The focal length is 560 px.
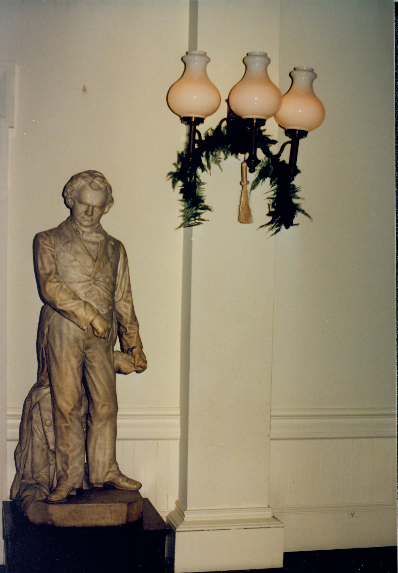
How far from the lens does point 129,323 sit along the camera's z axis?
2.36 metres

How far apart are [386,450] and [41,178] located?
2.13m

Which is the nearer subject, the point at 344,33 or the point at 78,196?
the point at 78,196

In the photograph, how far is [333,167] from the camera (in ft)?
9.12

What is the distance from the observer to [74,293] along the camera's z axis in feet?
7.04

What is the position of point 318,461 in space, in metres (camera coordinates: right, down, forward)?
(0.59, 0.86, 2.74)

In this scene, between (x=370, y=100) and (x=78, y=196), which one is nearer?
(x=78, y=196)

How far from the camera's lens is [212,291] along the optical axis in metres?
2.46

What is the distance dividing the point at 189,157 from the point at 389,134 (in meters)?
1.11

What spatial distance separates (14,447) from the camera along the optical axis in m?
2.45

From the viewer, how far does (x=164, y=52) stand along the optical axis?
2572mm

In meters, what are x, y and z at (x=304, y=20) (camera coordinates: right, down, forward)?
(0.52, -1.30, 2.71)

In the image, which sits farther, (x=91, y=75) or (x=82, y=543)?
(x=91, y=75)

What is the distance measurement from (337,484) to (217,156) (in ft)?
5.59

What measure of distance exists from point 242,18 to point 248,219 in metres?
0.90

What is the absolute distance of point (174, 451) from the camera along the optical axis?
2.60 m

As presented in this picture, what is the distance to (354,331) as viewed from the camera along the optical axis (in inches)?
111

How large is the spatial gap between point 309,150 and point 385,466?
1.63 metres

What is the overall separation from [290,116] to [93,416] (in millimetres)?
1457

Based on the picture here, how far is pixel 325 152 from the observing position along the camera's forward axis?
2.77 m

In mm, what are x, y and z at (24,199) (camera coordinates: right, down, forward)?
(-772, -384, 2457)
